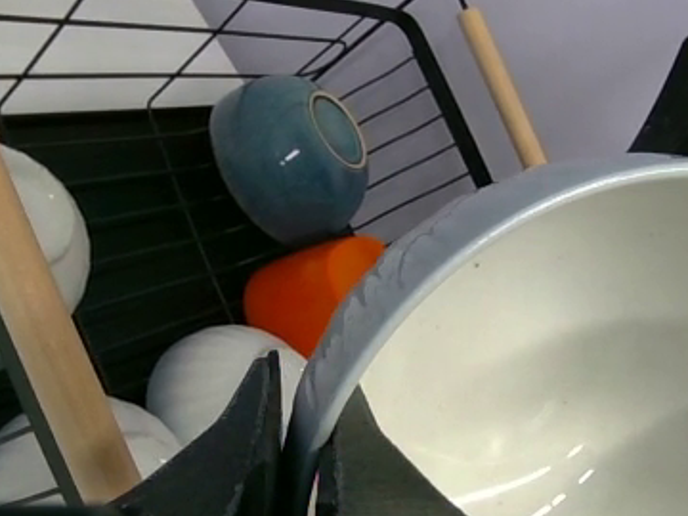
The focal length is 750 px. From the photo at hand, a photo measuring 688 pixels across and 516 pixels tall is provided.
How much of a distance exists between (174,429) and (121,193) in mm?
183

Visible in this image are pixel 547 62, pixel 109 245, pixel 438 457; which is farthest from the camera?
pixel 547 62

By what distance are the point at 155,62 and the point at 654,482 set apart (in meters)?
0.56

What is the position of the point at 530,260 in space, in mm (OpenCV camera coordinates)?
(38, 1, 152)

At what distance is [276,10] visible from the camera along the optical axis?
676 mm

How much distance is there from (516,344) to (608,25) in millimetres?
506

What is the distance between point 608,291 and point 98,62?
51.3 cm

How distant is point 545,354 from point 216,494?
4.20 inches

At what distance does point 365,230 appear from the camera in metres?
0.70

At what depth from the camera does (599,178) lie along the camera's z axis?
0.11m

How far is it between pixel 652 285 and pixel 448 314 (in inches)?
1.70

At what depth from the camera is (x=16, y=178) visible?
0.36m

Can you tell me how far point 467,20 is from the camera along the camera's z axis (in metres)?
0.60

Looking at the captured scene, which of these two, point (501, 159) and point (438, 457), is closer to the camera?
point (438, 457)

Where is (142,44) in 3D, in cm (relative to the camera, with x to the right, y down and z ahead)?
(-16.7, -17.6, 62.6)

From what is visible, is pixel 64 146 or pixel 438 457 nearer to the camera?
pixel 438 457

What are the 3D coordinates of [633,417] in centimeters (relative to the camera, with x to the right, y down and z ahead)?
(6.8, 3.7, 17.2)

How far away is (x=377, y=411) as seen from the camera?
15.6 cm

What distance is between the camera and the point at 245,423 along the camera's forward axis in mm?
106

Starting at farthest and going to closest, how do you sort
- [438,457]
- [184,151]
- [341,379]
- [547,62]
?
[547,62]
[184,151]
[438,457]
[341,379]

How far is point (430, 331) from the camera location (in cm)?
15.6

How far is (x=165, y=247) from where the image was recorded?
52.7 cm

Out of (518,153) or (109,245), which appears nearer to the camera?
(109,245)
